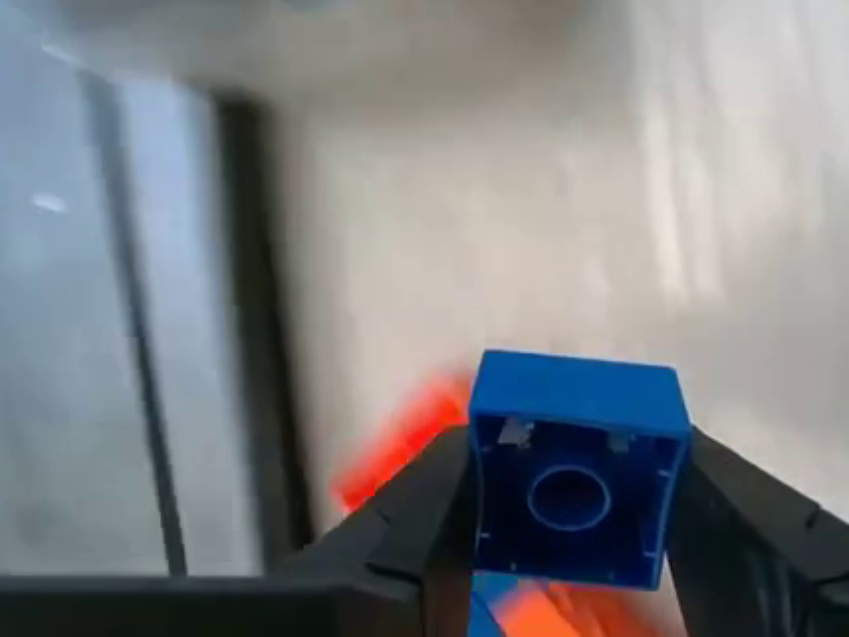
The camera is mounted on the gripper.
What width must the gripper clear to close on the small blue brick at (580, 427)? Roughly is fine.
=> 3 cm
